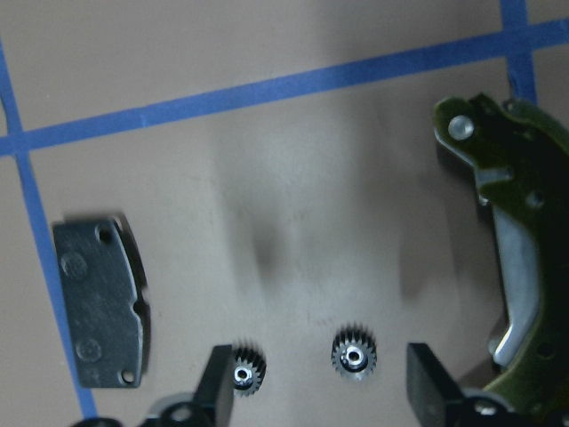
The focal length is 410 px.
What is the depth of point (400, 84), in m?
0.18
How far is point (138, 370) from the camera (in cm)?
21.3
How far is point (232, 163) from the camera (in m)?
0.20
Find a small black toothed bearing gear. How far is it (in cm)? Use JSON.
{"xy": [250, 369], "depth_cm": 20.3}
